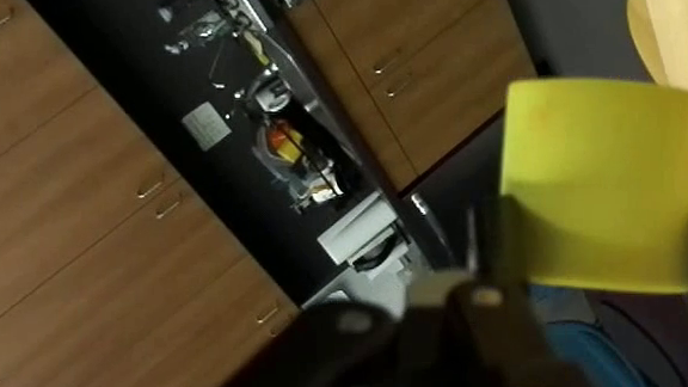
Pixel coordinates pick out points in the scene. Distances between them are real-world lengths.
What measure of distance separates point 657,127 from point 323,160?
285.6 cm

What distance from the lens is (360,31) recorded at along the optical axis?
285.1 cm

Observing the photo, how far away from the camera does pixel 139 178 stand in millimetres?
2756

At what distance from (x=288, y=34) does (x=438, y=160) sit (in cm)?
83.4

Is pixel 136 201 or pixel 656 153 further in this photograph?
pixel 136 201

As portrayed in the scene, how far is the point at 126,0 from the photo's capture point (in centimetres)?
276.8

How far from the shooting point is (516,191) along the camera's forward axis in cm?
16.1

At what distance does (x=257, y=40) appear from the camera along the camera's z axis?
107.69 inches

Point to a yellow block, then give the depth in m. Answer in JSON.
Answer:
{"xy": [603, 179], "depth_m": 0.151}

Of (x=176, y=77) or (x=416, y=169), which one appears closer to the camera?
(x=176, y=77)

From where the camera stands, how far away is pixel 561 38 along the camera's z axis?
10.576 feet

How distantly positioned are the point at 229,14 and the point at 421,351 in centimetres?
266.3

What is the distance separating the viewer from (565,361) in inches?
3.98

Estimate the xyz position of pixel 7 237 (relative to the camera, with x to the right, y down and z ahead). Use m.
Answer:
(-0.948, 0.121, 2.647)

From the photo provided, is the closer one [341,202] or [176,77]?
[176,77]

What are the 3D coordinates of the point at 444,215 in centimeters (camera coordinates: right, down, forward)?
(36.1, 7.8, 309.6)

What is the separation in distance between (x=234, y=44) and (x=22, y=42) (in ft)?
2.14

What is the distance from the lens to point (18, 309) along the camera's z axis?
2720 mm
